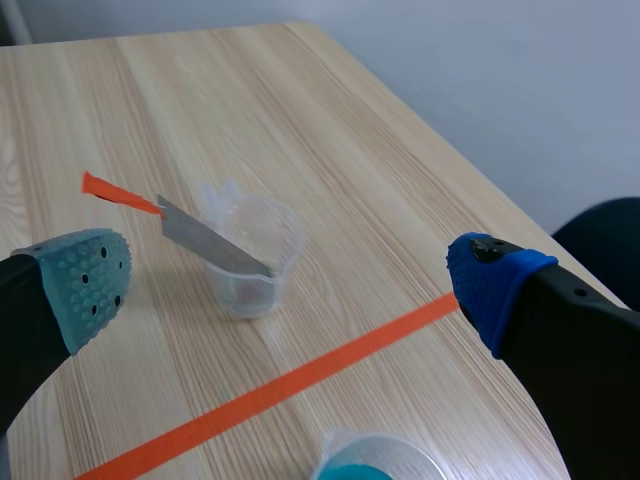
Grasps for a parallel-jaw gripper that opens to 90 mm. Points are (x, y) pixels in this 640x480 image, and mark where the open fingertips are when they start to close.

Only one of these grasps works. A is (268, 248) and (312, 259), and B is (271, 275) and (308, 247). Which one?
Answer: A

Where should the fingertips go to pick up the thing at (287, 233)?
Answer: [[264, 261], [316, 261]]

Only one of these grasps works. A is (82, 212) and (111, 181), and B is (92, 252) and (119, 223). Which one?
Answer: A

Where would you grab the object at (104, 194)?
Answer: [[80, 190], [154, 212]]

